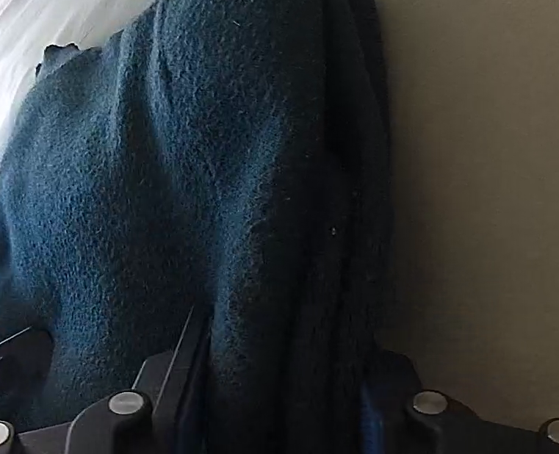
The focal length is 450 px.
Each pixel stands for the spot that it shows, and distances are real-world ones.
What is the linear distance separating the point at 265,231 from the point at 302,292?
0.017 metres

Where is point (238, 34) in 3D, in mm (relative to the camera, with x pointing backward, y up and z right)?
(-118, 53, -11)

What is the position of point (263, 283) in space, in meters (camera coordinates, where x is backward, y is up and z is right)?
(-0.105, -0.013, -0.004)

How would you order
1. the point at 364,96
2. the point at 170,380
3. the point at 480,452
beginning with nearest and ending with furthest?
the point at 480,452
the point at 170,380
the point at 364,96

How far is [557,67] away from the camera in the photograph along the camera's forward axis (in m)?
0.115

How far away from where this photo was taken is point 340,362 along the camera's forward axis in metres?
0.104

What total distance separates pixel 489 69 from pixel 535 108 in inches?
0.83

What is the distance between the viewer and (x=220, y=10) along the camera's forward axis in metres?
0.122

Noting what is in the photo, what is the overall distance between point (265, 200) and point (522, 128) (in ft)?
0.265

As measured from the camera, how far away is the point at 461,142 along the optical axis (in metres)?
0.134

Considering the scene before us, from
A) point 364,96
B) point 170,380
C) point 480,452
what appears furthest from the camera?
point 364,96

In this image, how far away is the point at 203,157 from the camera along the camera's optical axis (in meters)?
0.125

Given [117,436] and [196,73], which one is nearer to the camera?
[117,436]

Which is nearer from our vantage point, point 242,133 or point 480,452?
point 480,452

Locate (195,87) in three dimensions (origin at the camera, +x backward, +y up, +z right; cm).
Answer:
(-12.5, 4.0, -2.4)

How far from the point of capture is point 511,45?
0.127 metres

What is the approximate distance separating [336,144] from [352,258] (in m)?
0.032

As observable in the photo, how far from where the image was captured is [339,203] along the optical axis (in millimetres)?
115

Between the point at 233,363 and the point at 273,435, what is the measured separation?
0.066 ft

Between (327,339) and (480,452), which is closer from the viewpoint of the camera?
(480,452)

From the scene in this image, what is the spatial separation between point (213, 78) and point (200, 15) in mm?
23

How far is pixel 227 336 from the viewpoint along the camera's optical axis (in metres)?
0.104

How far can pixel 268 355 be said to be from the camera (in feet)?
0.338
